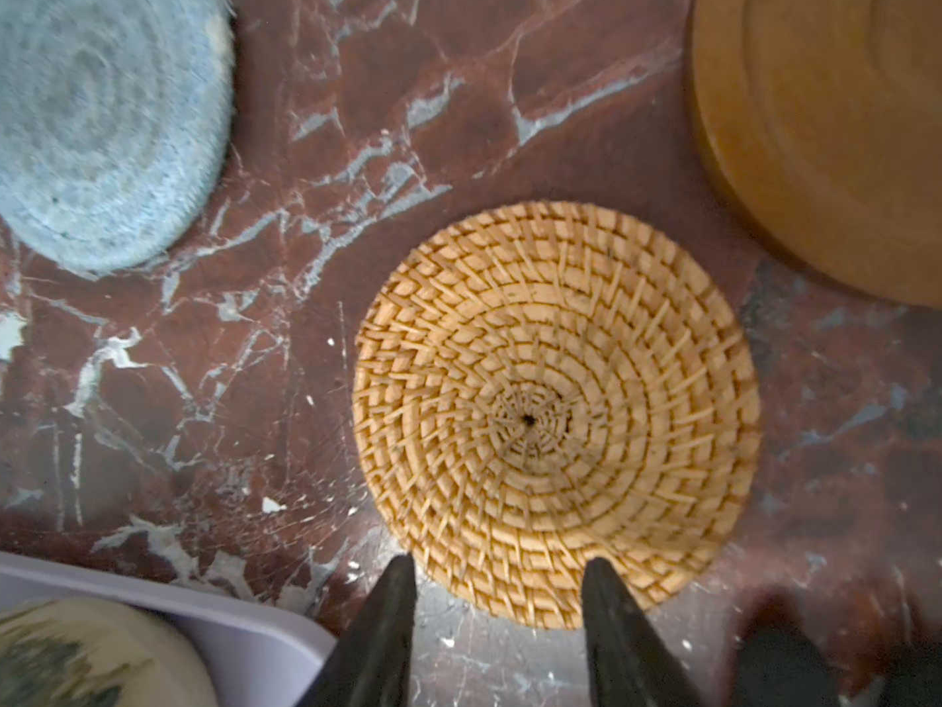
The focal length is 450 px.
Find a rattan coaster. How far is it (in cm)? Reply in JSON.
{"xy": [554, 410], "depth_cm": 11.8}
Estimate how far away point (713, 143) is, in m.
0.10
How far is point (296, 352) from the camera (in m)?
0.14
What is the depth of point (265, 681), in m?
0.14
